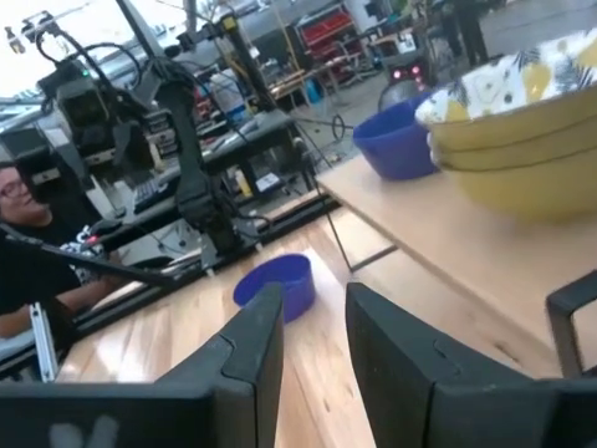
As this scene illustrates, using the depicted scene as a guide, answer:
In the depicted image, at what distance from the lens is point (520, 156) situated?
194 millimetres

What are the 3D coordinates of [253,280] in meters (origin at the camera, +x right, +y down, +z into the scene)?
(-0.070, 0.086, 0.608)

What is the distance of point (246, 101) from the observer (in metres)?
1.675

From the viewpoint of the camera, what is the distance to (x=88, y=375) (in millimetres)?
630

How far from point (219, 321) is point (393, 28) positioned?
420.5cm

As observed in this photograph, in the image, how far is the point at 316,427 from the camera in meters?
0.367

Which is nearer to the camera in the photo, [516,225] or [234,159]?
[516,225]

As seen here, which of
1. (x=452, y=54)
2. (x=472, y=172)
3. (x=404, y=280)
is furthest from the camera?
(x=452, y=54)

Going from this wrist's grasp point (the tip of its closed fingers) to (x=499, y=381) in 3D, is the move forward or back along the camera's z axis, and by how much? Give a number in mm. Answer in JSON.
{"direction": "back", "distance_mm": 51}

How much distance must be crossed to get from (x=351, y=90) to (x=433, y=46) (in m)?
0.890

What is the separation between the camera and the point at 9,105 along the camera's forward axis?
374.4 centimetres

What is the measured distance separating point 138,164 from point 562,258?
0.422m

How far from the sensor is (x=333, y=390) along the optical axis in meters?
0.399

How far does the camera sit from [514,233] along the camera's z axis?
0.241 m

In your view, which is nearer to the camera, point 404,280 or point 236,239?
point 404,280

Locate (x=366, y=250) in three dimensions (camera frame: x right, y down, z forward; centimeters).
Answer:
(10.2, 4.1, 62.1)

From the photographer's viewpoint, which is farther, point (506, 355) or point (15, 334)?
point (15, 334)

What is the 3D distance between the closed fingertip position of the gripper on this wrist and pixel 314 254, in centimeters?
57.5

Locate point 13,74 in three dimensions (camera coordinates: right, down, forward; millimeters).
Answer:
(-2760, -1450, 3699)

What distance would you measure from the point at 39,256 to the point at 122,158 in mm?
422

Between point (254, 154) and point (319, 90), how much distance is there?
10.355 ft

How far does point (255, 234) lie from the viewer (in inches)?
31.87

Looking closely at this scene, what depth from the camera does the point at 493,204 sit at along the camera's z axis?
0.225m

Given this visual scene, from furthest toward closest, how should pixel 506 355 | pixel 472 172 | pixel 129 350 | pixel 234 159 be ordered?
pixel 234 159, pixel 129 350, pixel 506 355, pixel 472 172

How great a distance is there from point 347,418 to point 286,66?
407.8 cm

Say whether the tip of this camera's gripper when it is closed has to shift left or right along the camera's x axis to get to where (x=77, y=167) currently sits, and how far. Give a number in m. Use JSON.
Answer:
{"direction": "left", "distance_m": 0.250}

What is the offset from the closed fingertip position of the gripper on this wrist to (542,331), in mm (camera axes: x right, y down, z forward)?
(99, 26, 65)
